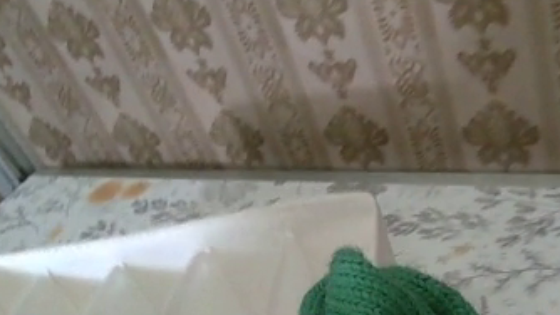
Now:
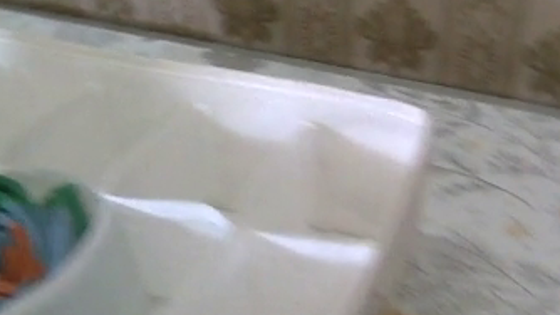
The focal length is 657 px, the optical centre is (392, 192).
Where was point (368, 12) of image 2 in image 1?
[469, 122]
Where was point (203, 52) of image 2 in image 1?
[328, 186]
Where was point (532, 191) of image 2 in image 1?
out of view
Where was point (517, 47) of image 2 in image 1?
out of view
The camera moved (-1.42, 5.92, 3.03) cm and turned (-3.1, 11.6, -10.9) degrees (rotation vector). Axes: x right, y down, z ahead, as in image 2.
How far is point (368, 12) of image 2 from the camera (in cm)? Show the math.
Match in image 1: (469, 122)
Lens distortion: small
With the camera's turn undone = (469, 122) rotated by (3.1, -11.6, 10.9) degrees = (352, 90)
Disparity in y = 90 - 12 = 78 px
Pixels from centre = 90 - 192 = -102 px
Depth = (focal length * move down - pixels from centre * move ahead) / disparity = (657 * 5.92 - (-102) * 3.03) / 78 = (3889.44 - (-309.06)) / 78 = 4198.5 / 78 = 53.8 cm
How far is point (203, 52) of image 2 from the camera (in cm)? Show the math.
Match in image 1: (328, 186)
Lens distortion: small
With the camera's turn undone = (328, 186) rotated by (3.1, -11.6, 10.9) degrees = (195, 124)
Disparity in y = 124 - 52 = 72 px
Pixels from centre = 124 - 192 = -68 px
Depth = (focal length * move down - pixels from centre * move ahead) / disparity = (657 * 5.92 - (-68) * 3.03) / 72 = (3889.44 - (-206.04)) / 72 = 4095.48 / 72 = 56.9 cm
